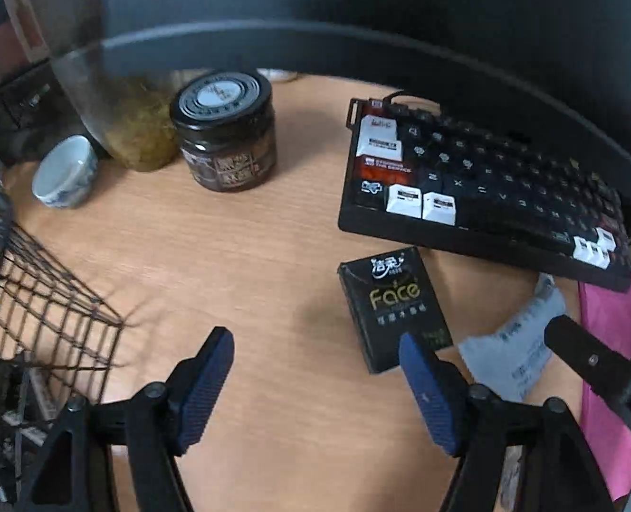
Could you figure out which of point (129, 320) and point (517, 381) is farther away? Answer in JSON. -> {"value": "point (129, 320)"}
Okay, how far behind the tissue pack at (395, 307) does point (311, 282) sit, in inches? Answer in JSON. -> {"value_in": 1.0}
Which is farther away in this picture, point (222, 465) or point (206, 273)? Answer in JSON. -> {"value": "point (206, 273)"}
